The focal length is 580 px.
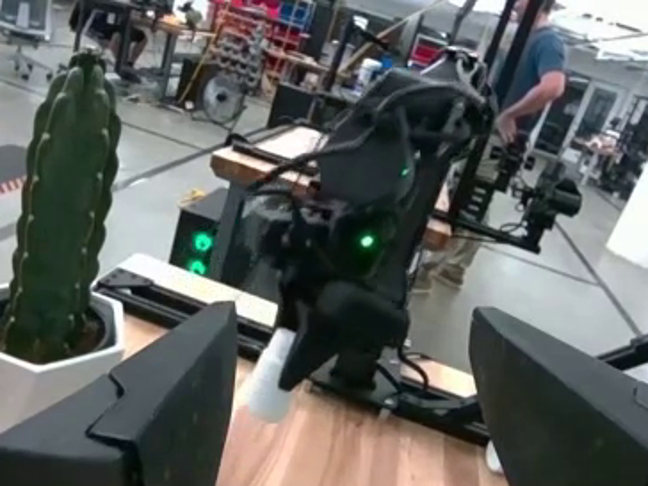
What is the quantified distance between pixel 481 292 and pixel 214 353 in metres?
3.708

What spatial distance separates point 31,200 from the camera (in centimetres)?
45.0

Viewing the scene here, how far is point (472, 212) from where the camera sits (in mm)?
1941

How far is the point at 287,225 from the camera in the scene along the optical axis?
45.0cm

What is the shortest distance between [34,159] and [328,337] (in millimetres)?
271

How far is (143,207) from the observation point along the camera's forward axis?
3472 mm

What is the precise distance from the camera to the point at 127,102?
5.604 m

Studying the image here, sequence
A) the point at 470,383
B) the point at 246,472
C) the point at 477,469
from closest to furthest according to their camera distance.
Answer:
1. the point at 246,472
2. the point at 477,469
3. the point at 470,383

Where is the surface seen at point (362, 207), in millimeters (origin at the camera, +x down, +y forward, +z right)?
(-25, 411, 27)

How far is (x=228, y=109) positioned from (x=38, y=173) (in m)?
5.223

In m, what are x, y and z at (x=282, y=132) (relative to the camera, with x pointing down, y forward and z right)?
(-0.463, 2.408, -0.177)

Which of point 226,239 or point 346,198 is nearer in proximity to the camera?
point 346,198

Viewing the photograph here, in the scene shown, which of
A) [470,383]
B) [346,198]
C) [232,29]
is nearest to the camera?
[346,198]

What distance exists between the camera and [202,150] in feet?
15.937

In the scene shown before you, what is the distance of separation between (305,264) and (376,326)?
7.7 centimetres

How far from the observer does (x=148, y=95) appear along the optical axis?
566.7 cm

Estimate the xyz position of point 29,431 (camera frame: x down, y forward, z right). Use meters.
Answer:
(0.020, 0.060, -0.031)

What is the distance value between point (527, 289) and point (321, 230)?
12.471 feet

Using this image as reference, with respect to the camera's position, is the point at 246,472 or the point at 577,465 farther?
the point at 246,472

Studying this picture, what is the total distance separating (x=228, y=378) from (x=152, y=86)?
6018mm

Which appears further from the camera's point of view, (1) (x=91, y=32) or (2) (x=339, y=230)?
(1) (x=91, y=32)

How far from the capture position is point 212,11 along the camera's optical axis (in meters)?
5.251

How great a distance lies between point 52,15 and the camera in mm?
5360
